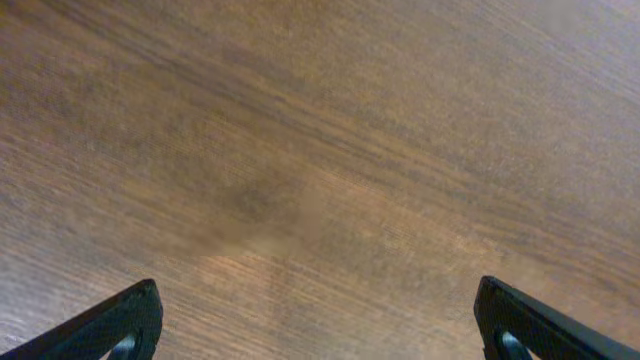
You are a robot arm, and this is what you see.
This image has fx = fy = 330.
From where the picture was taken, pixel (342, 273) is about 0.162 meters away.
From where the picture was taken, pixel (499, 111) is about 0.224 meters away.
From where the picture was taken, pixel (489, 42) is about 0.244 meters away.
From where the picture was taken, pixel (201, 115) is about 0.168 meters away.
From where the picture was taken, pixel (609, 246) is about 0.213 meters away.
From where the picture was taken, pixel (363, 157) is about 0.185 meters away.
